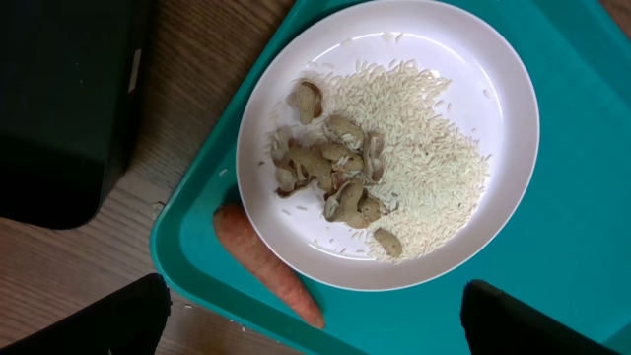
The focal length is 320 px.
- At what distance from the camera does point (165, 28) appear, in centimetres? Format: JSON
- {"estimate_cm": 17.9}
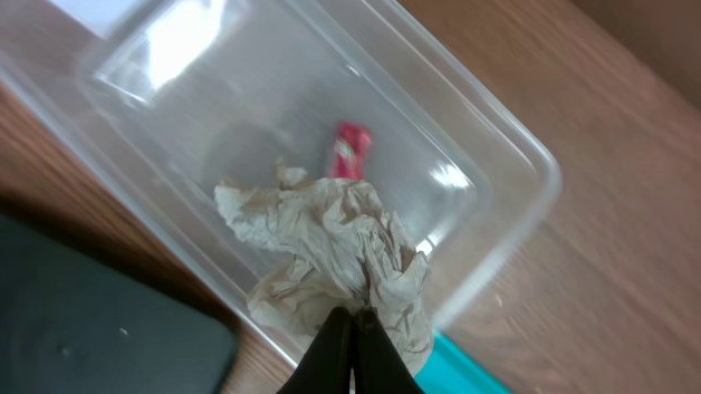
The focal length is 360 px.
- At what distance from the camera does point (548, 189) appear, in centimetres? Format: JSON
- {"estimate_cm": 31.1}
